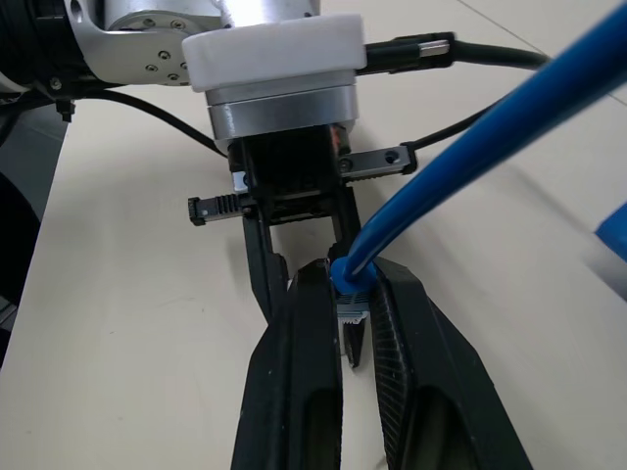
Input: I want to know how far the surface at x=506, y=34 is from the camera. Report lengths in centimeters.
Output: 35.6 centimeters
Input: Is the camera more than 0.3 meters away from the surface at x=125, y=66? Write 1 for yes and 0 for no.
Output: 0
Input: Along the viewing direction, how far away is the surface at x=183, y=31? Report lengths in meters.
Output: 0.165 meters
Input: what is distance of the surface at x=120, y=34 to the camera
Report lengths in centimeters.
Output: 16.3 centimeters
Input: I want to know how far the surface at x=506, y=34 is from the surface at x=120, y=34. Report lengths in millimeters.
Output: 342 millimeters
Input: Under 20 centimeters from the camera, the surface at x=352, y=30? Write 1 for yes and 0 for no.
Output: 1
